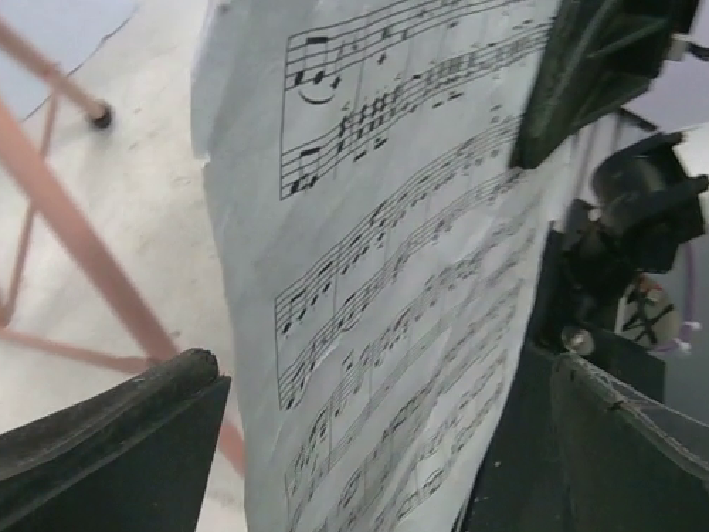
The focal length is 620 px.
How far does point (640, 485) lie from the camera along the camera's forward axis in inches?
3.44

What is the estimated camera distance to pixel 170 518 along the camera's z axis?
0.389 ft

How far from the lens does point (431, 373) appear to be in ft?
0.645

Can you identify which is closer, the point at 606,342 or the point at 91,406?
the point at 91,406

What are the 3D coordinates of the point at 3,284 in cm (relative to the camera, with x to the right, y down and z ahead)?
(-23.1, 1.3, 42.3)

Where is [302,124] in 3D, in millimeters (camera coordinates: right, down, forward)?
(-8, -22, 100)

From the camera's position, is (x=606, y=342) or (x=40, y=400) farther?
(x=606, y=342)

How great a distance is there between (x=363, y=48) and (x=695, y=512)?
0.085 metres

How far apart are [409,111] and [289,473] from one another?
80 mm

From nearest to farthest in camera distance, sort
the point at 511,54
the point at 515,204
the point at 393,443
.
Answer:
the point at 511,54, the point at 393,443, the point at 515,204

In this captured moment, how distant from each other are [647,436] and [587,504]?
3.4 cm

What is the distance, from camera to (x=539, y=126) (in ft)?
0.595

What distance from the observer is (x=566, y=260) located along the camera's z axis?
0.548m

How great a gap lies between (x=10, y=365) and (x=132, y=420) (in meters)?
0.339

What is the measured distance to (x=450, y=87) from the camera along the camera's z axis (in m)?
0.139

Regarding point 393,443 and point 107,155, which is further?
point 107,155

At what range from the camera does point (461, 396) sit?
0.774 ft

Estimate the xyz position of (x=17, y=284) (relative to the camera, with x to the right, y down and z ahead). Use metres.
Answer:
(-0.223, 0.013, 0.424)

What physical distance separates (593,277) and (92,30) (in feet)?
1.654

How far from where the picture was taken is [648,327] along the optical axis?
553 mm

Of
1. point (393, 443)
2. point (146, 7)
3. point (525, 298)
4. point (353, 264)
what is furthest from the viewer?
point (146, 7)

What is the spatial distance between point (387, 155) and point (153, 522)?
8.2 centimetres

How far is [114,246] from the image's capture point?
0.461 metres
